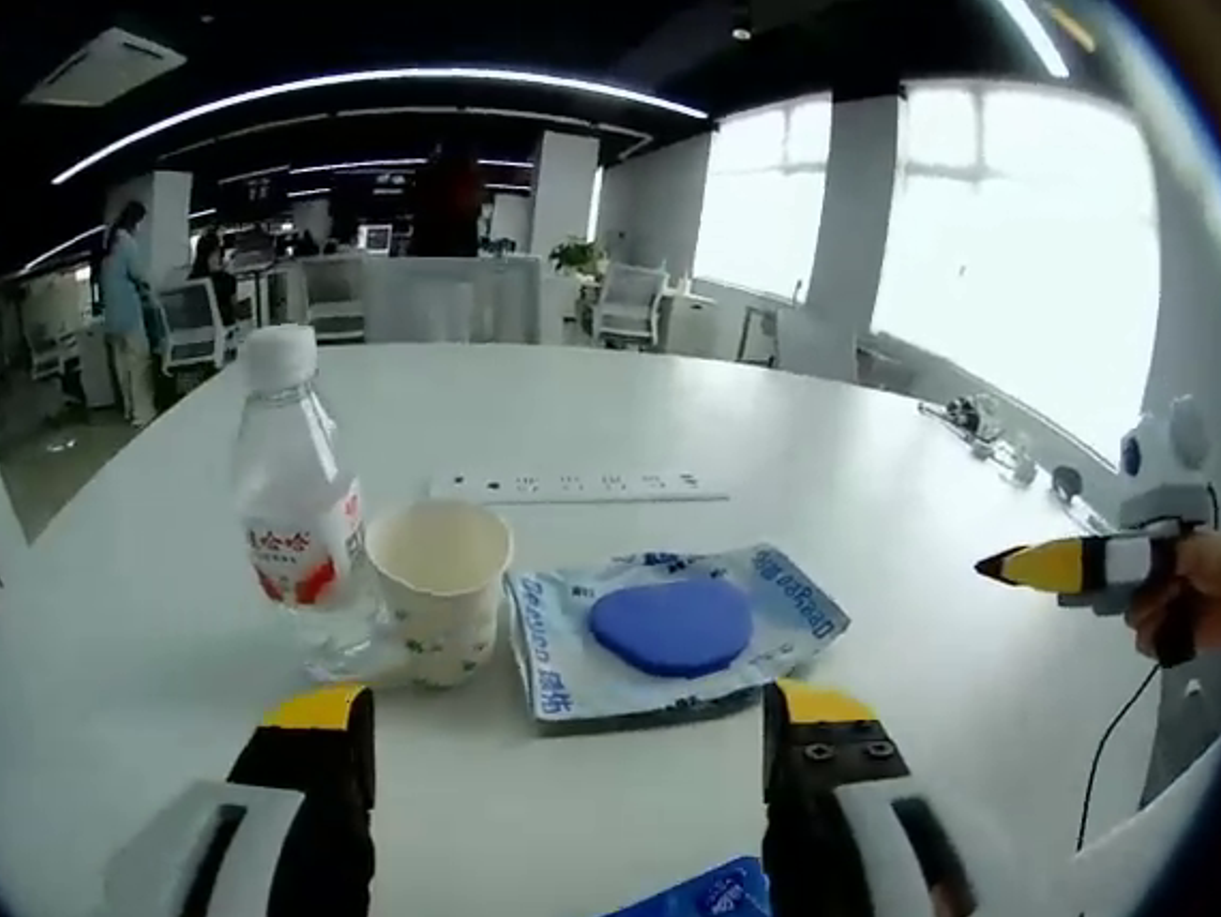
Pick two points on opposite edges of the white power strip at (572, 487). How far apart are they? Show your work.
True size ≈ 27.5 cm
Edges: (429, 487), (712, 487)
Size in pixels = 712 − 429 = 283 px
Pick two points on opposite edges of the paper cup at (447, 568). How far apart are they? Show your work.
True size ≈ 8.8 cm
Edges: (424, 502), (481, 666)
Size in pixels = √((481 − 424)² + (666 − 502)²) = 174 px
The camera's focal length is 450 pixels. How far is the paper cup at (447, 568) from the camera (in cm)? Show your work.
Depth = focal length × true size ÷ size in pixels = 450 × 8.8 ÷ 174 = 22.8 cm
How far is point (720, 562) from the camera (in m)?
0.32
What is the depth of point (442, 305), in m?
1.03
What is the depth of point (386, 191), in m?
2.52
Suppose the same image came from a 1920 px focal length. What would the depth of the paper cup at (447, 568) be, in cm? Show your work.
Depth = focal length × true size ÷ size in pixels = 1920 × 8.8 ÷ 174 = 97.1 cm
